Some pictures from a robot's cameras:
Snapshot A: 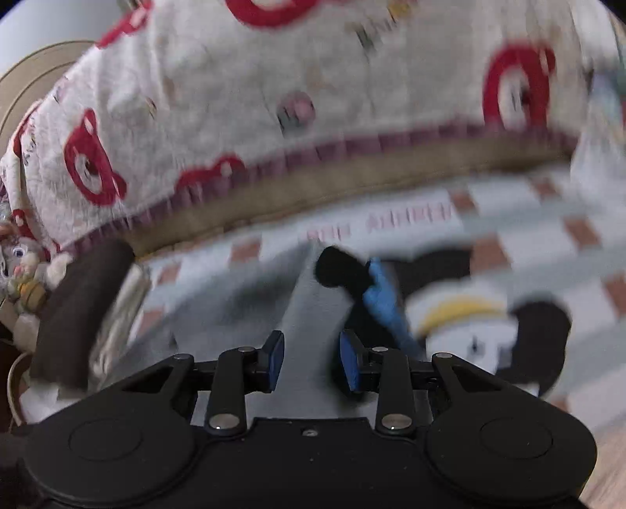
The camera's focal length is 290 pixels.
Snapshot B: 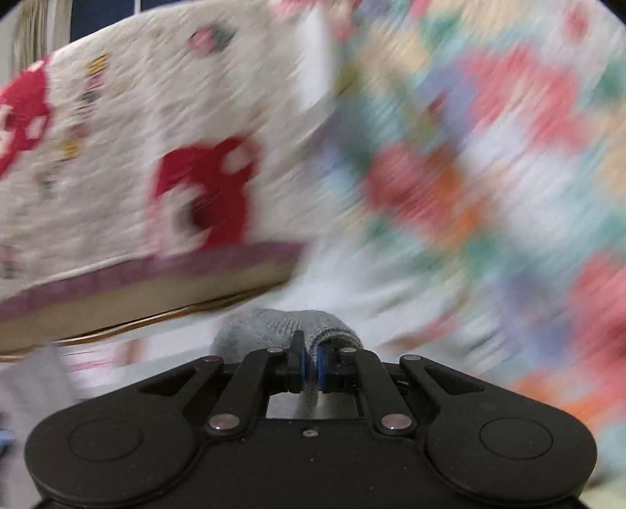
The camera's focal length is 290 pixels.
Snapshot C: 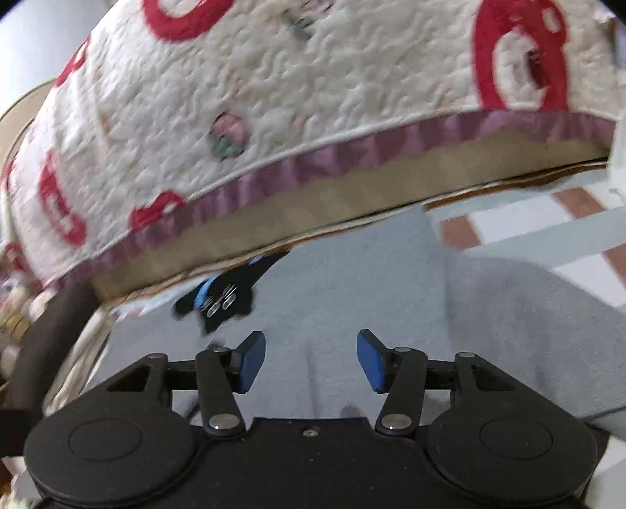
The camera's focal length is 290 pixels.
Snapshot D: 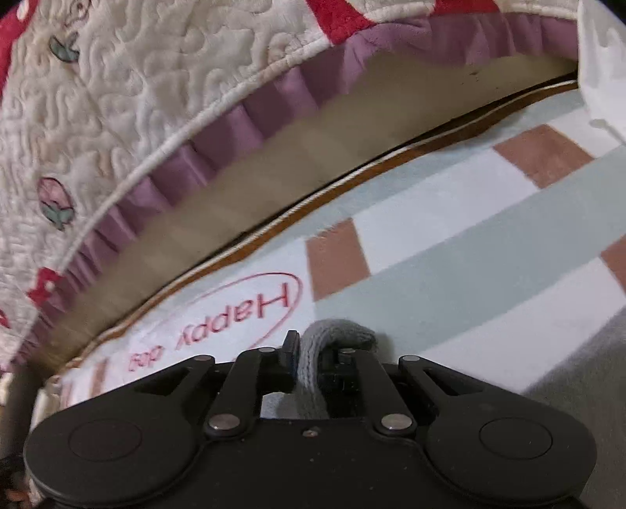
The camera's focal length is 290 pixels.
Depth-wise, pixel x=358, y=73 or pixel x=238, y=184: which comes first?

Pixel x=358, y=73.

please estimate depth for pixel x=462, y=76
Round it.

19 cm.

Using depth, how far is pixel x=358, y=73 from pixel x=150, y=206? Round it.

24 cm.

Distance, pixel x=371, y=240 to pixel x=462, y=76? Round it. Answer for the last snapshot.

18 cm.

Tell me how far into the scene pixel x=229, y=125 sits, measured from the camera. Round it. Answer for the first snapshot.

53 cm.

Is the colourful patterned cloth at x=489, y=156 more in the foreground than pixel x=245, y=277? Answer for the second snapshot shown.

Yes.

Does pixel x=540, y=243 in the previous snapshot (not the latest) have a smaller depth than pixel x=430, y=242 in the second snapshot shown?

Yes.

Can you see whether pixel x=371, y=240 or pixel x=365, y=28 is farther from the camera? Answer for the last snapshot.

Pixel x=371, y=240.

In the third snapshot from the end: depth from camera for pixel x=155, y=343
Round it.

42 cm.

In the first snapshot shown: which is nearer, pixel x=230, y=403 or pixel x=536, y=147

Pixel x=230, y=403.

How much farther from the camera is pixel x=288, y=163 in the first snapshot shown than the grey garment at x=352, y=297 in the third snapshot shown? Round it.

28 cm.

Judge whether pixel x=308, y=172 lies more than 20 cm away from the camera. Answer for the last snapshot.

Yes.

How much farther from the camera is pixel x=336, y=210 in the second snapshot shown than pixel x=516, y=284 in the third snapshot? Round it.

25 cm.

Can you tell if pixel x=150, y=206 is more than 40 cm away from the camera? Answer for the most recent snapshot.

No.

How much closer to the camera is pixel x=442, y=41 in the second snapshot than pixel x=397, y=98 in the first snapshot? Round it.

13 cm.

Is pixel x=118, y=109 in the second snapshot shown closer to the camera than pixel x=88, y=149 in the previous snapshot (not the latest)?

Yes.

